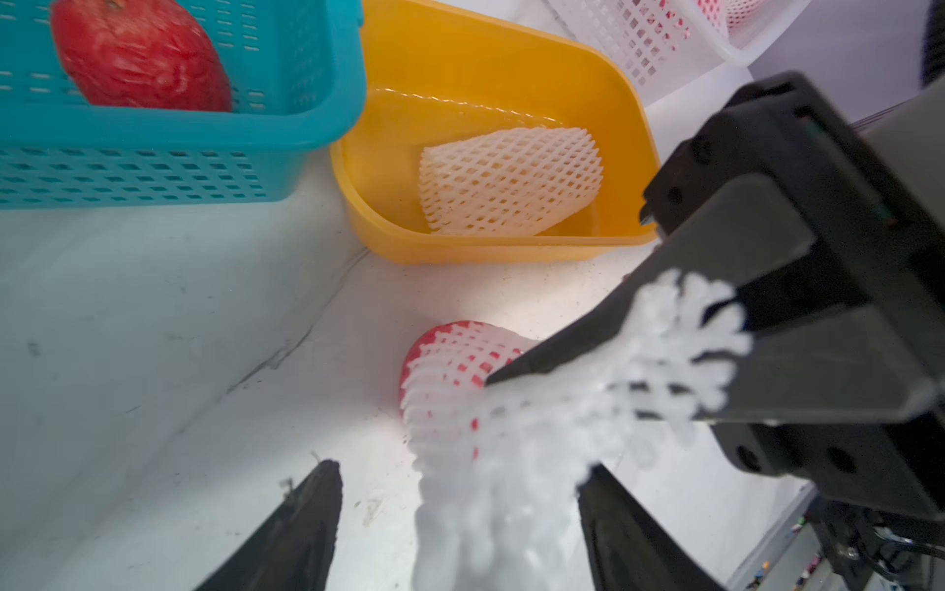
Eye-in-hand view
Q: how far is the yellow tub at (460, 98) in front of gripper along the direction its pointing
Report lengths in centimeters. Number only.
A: 26.1
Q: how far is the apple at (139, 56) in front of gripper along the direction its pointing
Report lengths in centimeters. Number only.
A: 12.2
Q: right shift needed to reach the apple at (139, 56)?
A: No.
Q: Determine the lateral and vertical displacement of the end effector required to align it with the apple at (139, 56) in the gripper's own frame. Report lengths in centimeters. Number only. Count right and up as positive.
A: (-15.1, 11.0)
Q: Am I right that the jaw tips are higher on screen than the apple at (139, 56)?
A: No.
